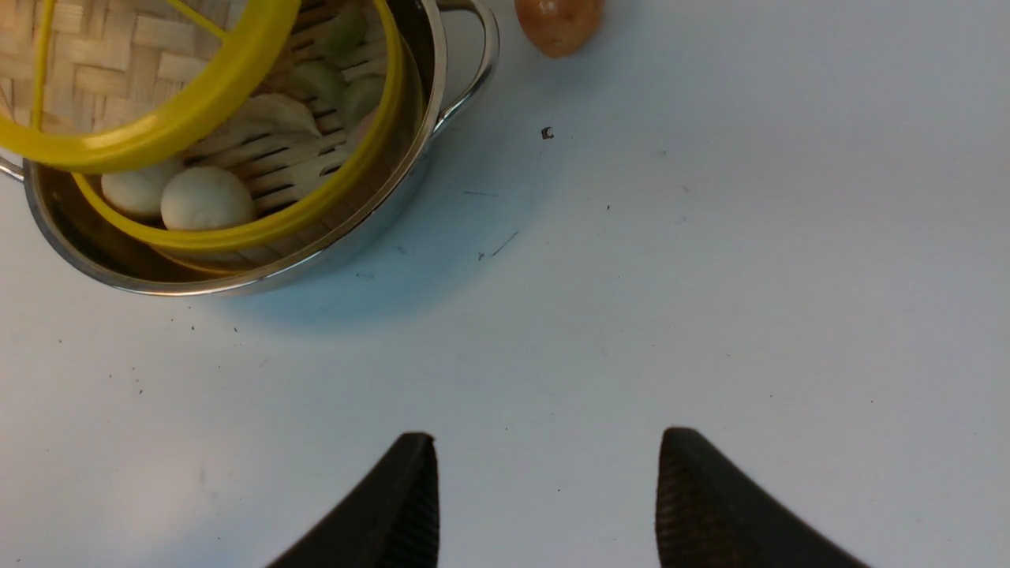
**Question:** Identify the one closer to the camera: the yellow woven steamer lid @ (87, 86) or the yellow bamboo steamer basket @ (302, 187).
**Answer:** the yellow woven steamer lid

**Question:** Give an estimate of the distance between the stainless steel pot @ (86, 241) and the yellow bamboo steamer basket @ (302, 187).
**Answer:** 12.7 cm

